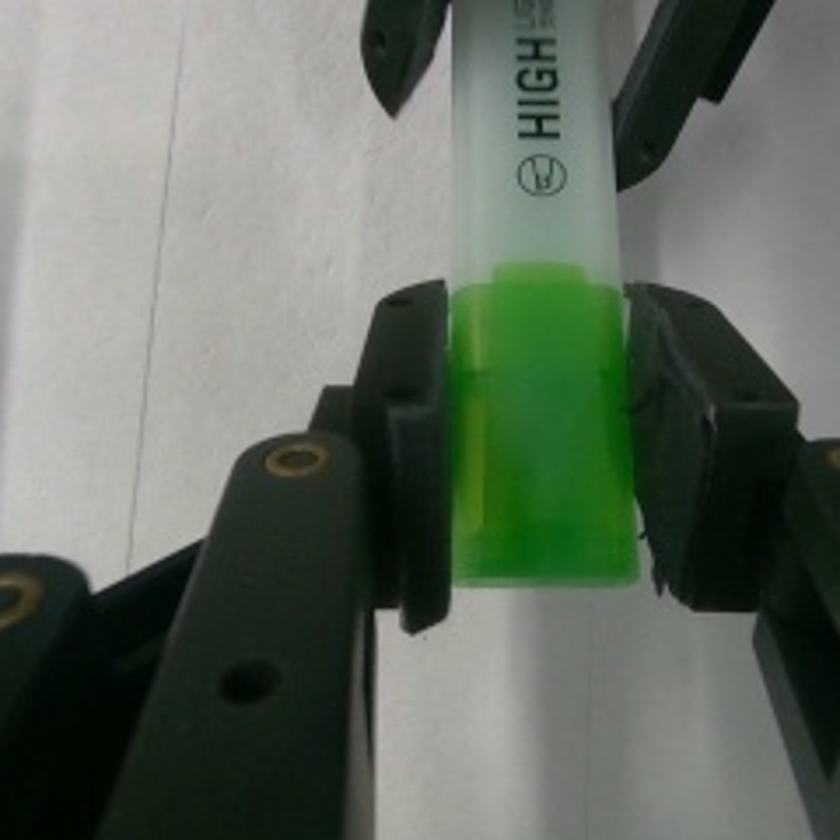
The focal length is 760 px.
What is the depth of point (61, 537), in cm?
15.4
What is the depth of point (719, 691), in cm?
13.8
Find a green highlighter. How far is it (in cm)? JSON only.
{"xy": [540, 414], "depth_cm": 9.0}
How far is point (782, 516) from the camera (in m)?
0.08
